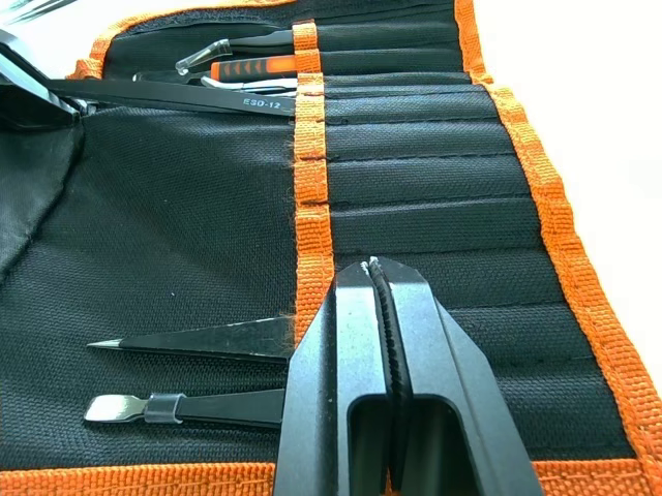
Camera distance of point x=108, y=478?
About 88 millimetres
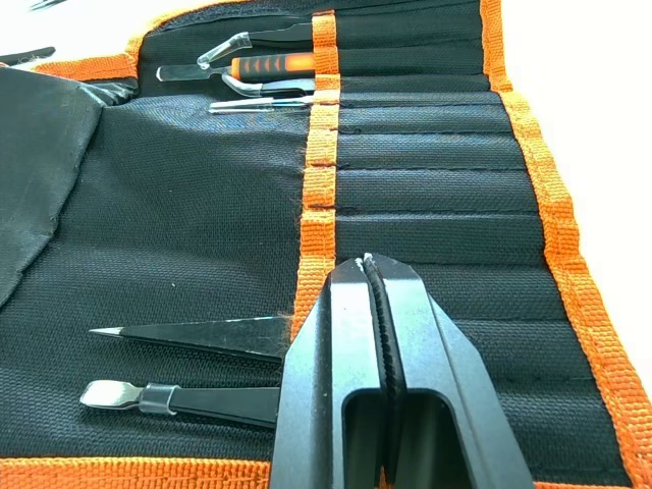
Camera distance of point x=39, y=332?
About 113 millimetres
